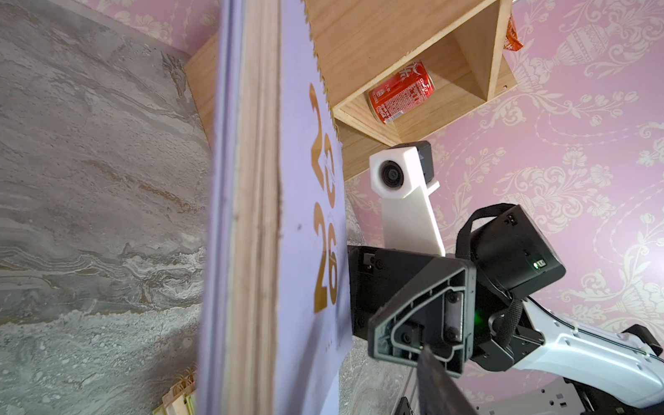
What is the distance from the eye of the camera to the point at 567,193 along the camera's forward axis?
2.149 feet

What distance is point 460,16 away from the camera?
279 millimetres

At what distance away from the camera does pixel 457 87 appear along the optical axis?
0.63 meters

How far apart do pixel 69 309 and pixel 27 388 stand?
54 mm

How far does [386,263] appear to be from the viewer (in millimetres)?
212

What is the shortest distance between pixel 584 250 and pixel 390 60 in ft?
2.25

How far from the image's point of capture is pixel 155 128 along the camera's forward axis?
0.39 m

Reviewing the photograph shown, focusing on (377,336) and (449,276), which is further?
(449,276)

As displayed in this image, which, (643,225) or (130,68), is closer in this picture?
(130,68)

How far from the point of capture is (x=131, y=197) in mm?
327

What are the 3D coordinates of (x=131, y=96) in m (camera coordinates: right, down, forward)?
(-0.258, -0.134, 0.377)

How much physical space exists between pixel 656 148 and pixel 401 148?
0.77m

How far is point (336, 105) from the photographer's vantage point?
35.1 cm

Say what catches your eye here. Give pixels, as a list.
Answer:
- cover [297, 219]

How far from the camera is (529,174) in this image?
69.0 cm

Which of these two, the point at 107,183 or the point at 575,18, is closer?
the point at 107,183

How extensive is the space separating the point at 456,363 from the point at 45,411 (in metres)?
0.29

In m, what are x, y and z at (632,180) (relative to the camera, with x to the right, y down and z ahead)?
(0.684, -0.058, 0.598)
